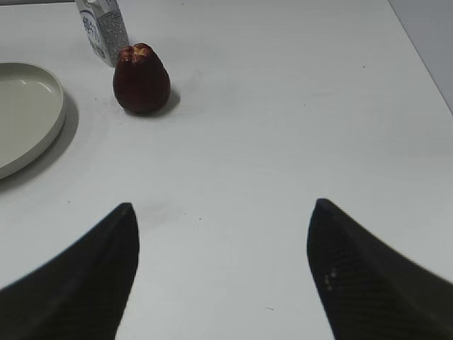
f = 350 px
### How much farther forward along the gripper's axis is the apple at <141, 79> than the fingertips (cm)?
Roughly 33.9 cm ahead of the tips.

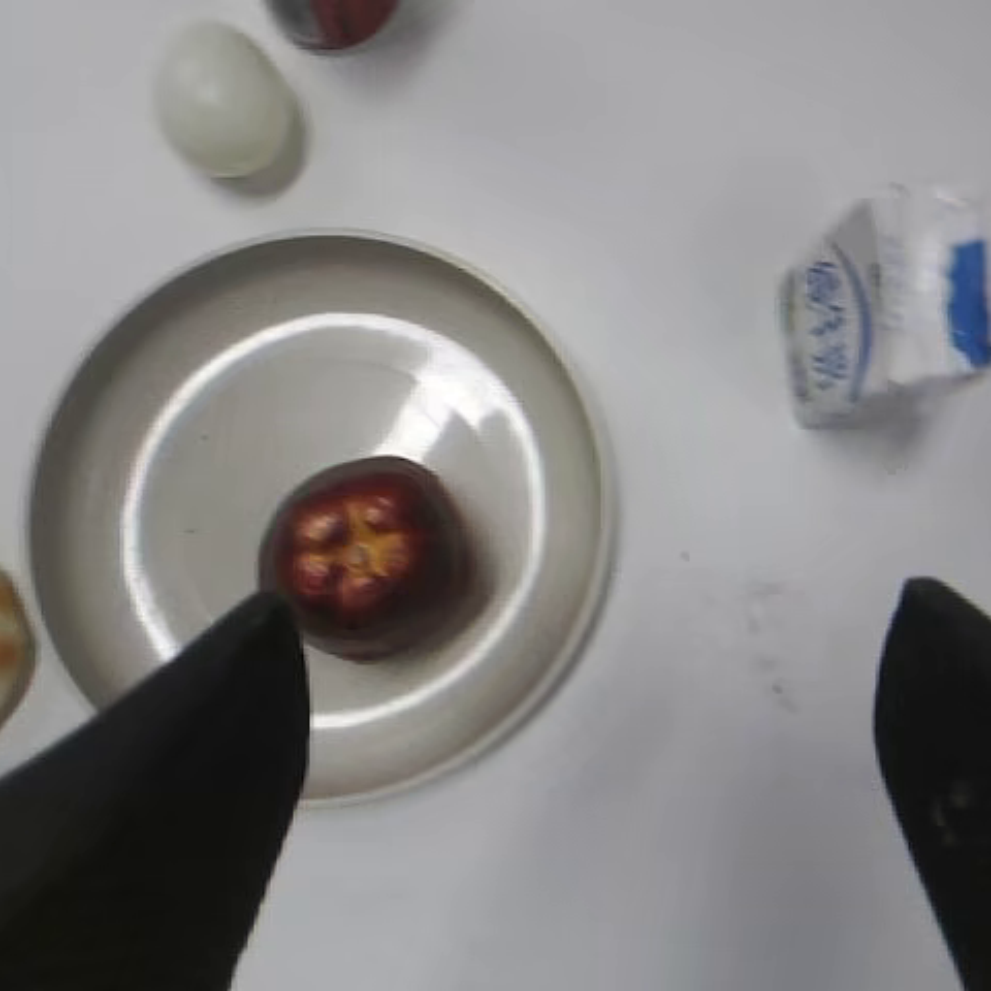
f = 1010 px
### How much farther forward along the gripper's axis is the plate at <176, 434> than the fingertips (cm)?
Roughly 24.8 cm ahead of the tips.

